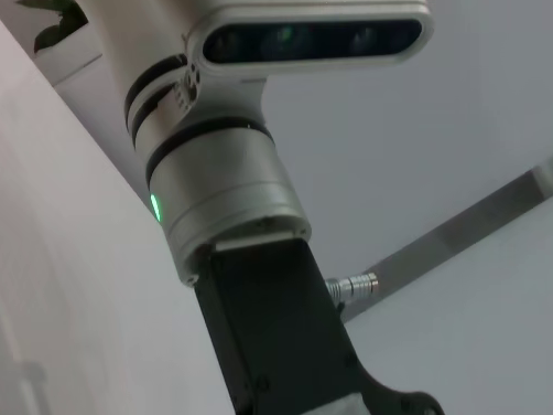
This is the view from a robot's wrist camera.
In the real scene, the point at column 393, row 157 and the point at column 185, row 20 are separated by 0.611 metres, point to point.
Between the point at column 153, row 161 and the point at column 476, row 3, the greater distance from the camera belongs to the point at column 476, row 3.
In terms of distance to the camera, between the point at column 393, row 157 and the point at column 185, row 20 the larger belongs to the point at column 393, row 157.
